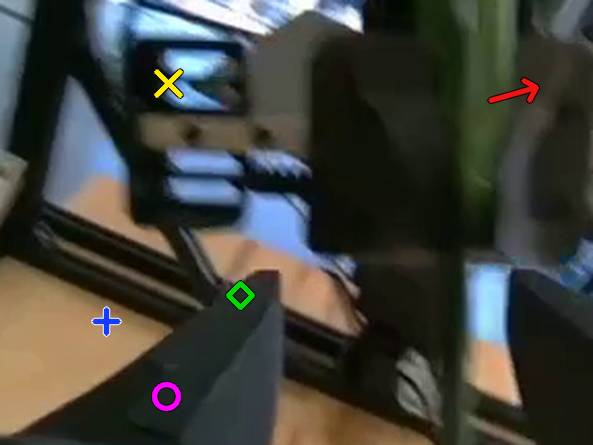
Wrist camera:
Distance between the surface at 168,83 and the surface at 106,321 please About 46.9 centimeters
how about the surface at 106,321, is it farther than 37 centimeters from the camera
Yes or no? Yes
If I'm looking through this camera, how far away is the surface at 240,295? About 9.6 centimeters
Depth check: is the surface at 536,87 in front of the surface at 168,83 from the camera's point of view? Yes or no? Yes
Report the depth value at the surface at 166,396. About 6.8 centimeters
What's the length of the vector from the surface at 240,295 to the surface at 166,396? About 2.9 centimeters
